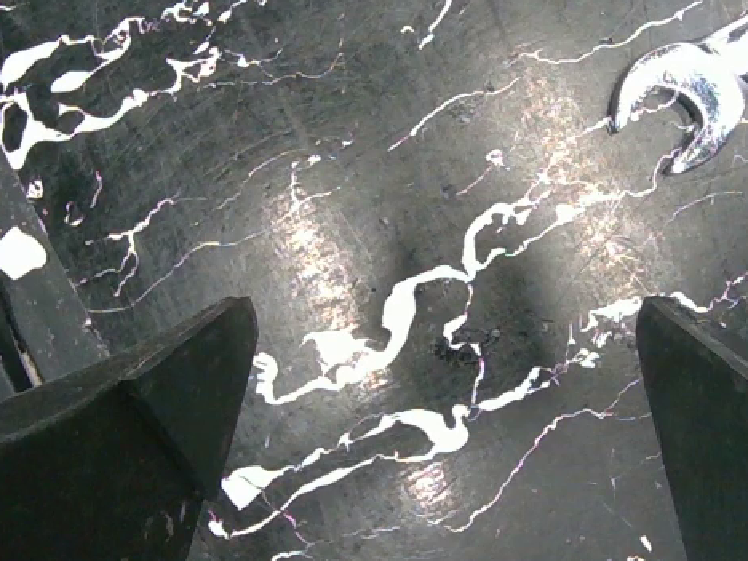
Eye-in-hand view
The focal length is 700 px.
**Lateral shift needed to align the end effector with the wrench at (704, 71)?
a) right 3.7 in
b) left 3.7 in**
a

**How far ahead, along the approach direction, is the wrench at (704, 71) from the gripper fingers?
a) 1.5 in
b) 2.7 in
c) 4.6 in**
c

